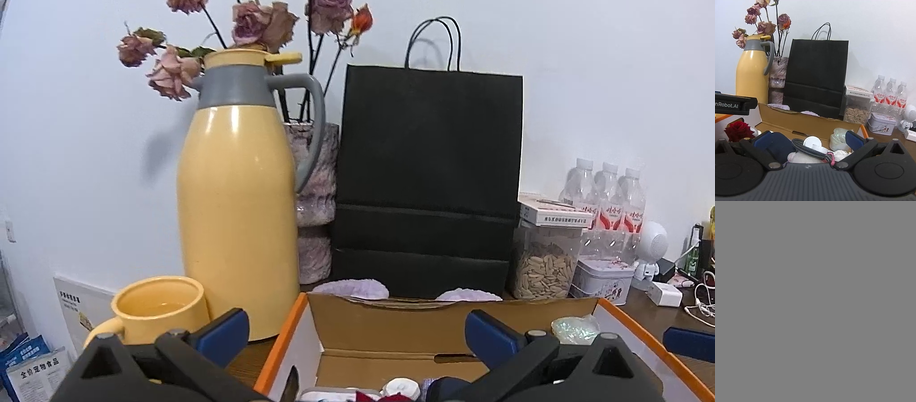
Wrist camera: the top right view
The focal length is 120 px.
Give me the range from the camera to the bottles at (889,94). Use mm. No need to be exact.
Roughly 436 millimetres
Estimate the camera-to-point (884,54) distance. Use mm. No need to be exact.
Roughly 449 millimetres
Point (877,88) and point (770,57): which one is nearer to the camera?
Point (770,57)
